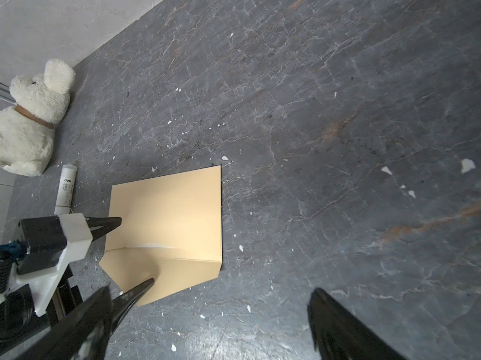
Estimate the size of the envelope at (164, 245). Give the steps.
Physical span ≈ 15.5 cm
Opposite edges: (152, 178), (174, 292)
Span in the image = √((174 − 152)² + (292 − 178)²) = 116 px
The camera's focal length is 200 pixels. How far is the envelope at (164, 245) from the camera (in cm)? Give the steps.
Depth = focal length × physical span / span in the image = 200 × 15.5 / 116 = 26.7 cm
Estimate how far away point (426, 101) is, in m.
0.17
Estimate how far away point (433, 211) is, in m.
0.16
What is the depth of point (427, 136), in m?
0.17
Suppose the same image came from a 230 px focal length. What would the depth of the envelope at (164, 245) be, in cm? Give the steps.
Depth = focal length × physical span / span in the image = 230 × 15.5 / 116 = 30.7 cm
